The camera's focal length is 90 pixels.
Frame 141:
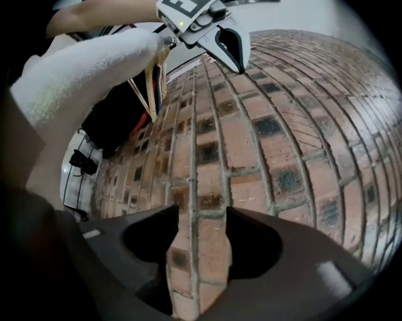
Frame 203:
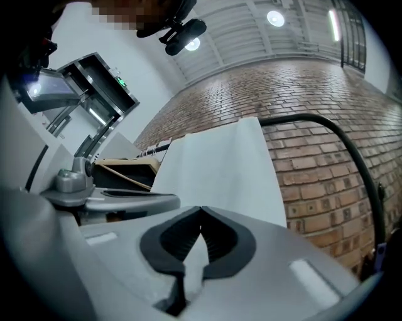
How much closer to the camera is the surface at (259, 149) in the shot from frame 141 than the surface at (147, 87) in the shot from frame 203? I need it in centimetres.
198.9
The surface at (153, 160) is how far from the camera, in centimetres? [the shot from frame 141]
25.4
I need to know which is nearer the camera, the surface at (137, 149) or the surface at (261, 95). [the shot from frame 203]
surface at (261, 95)
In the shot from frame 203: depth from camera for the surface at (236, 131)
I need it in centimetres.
23.8
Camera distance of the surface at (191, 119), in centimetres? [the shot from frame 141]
24.1
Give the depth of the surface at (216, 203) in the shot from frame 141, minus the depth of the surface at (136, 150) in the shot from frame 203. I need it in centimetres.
-91.5
